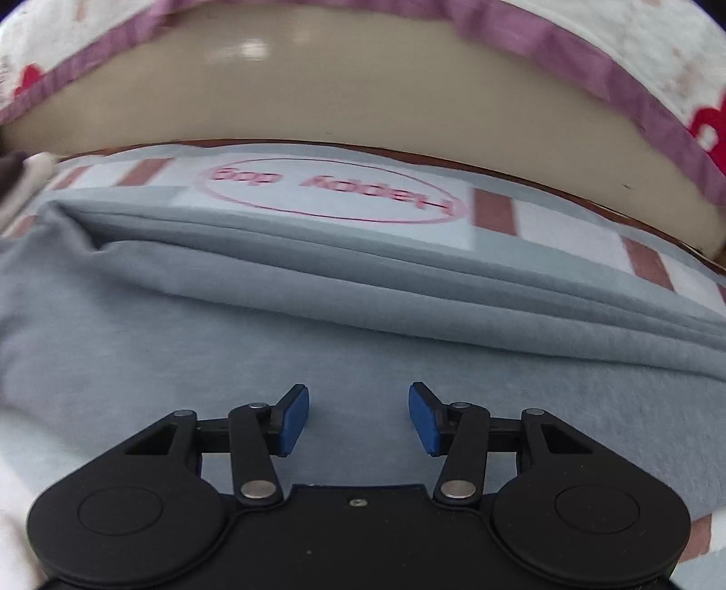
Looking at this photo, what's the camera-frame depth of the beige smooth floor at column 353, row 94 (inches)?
Maybe 10.7 in.

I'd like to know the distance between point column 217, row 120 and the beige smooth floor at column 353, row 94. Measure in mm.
It comes to 156 mm.

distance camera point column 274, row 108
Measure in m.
About 0.293 m.

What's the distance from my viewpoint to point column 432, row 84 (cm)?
Approximately 25.2 cm.

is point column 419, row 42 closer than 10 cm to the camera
no

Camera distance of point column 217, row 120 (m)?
0.307 m or so.

